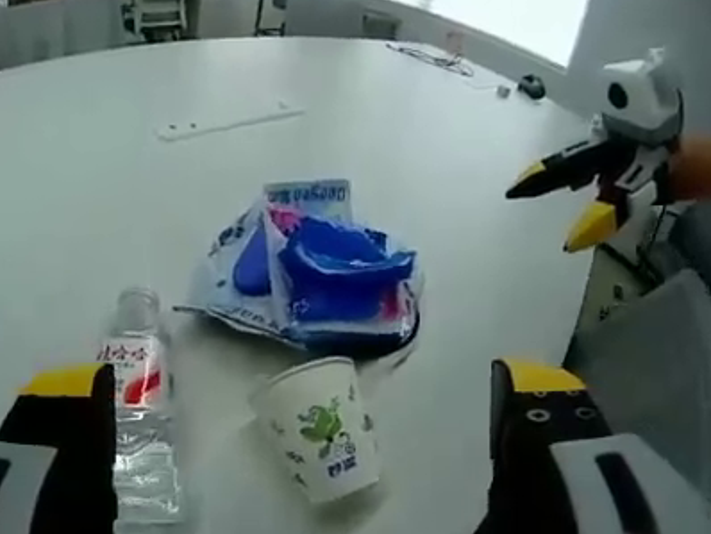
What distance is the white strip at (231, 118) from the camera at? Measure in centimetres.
Approximately 56.6 centimetres
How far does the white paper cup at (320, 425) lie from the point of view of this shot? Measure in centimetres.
Approximately 20.0 centimetres
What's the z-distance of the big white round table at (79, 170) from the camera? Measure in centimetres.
Approximately 36.9 centimetres
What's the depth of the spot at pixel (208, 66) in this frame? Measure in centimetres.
Approximately 74.9 centimetres
